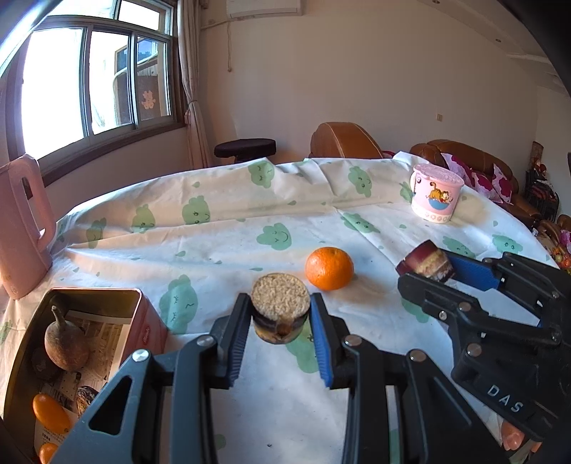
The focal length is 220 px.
depth to the spot at pixel (x=128, y=301) (m) = 0.151
more distant of the spot at pixel (x=290, y=206) / the spot at pixel (x=208, y=67) = spot at pixel (x=208, y=67)
depth at the spot at pixel (x=167, y=225) (m) = 0.302
the spot at pixel (x=146, y=164) camera depth (m) = 1.373
measured depth of the spot at pixel (x=178, y=230) (m) = 0.290
the spot at pixel (x=184, y=79) depth (from camera) (m) = 1.506
